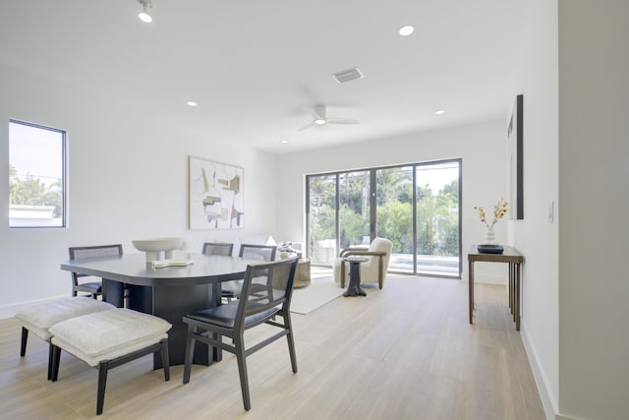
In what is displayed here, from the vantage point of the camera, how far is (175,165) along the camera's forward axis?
5.09 meters

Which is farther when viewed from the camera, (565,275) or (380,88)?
(380,88)

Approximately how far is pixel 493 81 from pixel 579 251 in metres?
2.98

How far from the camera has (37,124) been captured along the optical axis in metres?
3.50

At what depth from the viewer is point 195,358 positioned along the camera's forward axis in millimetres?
2211

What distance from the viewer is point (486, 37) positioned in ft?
8.86

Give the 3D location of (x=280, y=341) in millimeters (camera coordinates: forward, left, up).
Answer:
(2615, 307, -1192)

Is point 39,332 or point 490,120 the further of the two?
point 490,120

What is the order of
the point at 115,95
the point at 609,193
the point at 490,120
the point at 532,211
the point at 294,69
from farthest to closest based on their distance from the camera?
the point at 490,120
the point at 115,95
the point at 294,69
the point at 532,211
the point at 609,193

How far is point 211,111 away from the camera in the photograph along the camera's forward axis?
15.0 feet

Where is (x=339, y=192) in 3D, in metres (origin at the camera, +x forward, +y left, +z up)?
(6.83, -0.59, 0.42)

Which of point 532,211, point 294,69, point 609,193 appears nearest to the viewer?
point 609,193

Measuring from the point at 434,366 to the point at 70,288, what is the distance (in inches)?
174

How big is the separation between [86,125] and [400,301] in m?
4.90

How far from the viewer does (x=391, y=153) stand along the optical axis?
6020 mm

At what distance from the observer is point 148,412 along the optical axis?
165cm

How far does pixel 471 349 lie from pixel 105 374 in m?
2.66

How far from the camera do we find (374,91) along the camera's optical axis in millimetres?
3844

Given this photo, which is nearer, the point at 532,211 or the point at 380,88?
the point at 532,211

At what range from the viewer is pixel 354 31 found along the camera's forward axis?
103 inches

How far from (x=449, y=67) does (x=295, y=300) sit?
3433 mm

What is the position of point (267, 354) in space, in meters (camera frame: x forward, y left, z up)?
(2.39, 0.39, -1.20)

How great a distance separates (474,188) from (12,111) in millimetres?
6638
